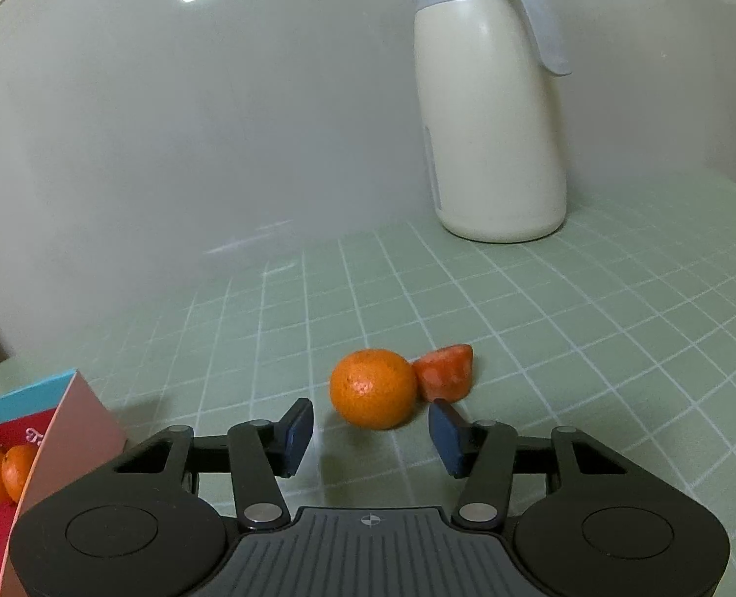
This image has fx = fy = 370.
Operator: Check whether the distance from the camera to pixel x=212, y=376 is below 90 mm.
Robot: no
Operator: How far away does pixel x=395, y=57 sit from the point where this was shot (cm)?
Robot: around 32.1 cm
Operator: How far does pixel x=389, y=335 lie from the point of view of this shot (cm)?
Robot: around 22.6 cm
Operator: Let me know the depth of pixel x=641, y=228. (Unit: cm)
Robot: around 27.6 cm
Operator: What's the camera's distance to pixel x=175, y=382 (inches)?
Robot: around 9.0 in
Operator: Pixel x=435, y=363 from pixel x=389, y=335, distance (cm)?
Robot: around 6.4 cm
